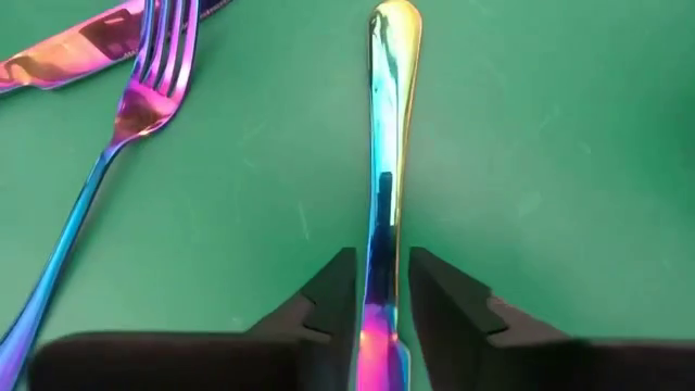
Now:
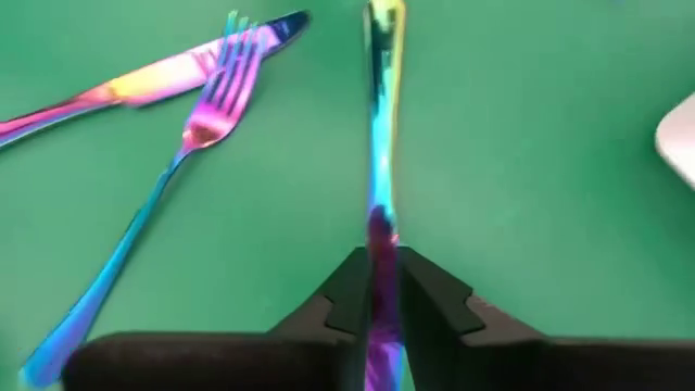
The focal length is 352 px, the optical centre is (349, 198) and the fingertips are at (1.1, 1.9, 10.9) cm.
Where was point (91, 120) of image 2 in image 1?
[4, 105]
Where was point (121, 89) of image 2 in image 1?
[27, 68]
